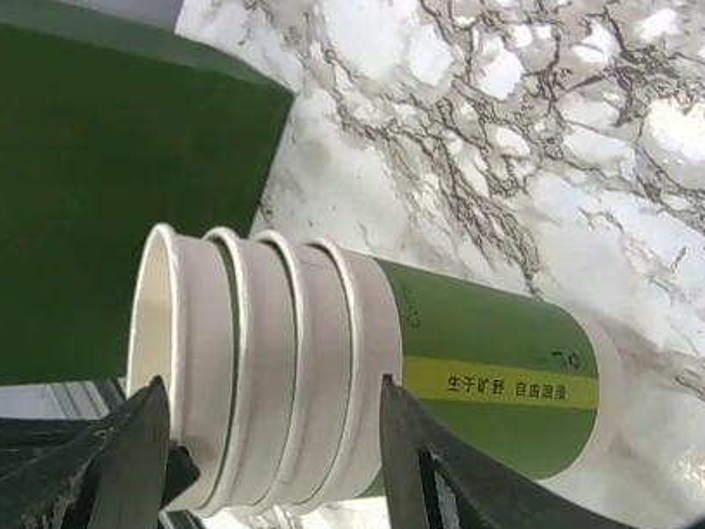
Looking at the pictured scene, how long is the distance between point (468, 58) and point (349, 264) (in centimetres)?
17.4

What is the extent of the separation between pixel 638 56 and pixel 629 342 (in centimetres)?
11.2

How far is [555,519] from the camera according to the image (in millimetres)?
75

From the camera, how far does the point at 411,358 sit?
0.642 feet

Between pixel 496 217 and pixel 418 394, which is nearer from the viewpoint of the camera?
pixel 418 394

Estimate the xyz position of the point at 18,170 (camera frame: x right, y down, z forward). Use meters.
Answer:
(-0.169, -0.047, 0.333)

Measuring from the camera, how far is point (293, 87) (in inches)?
16.66

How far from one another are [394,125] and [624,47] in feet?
0.39

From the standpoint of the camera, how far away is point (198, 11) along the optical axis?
500 millimetres

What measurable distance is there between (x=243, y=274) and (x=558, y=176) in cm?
17.2

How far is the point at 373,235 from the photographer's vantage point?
0.37 metres

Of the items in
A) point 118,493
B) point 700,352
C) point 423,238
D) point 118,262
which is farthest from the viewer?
point 118,262

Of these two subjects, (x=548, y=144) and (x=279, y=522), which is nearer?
(x=548, y=144)

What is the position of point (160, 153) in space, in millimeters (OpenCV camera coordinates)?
(-110, -63, 384)

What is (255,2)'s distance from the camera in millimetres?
453

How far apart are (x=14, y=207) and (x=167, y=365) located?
0.536 feet

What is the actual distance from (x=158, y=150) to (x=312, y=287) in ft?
0.75

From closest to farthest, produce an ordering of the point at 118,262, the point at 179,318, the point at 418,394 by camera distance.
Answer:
the point at 179,318 < the point at 418,394 < the point at 118,262

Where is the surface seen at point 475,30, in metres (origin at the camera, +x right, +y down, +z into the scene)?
(0.057, -0.110, 0.333)

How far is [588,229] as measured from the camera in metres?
0.29

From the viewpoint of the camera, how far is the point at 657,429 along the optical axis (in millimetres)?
266

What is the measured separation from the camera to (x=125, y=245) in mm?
397

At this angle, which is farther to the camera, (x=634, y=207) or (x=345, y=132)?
(x=345, y=132)
